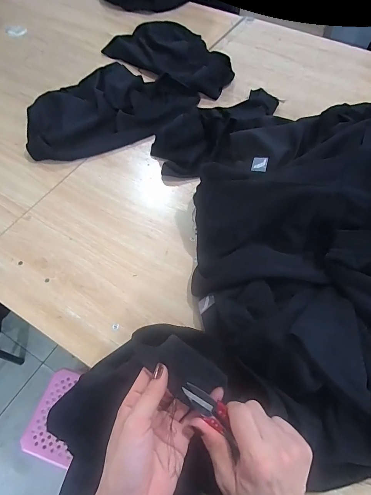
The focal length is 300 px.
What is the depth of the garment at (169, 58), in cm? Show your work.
Endpoints: (115, 36), (230, 83)
True size ≈ 35.6 cm
Size in pixels = √((230 − 115)² + (83 − 36)²) = 124 px
Distance = focal length × true size / size in pixels = 300 × 35.6 / 124 = 86.1 cm
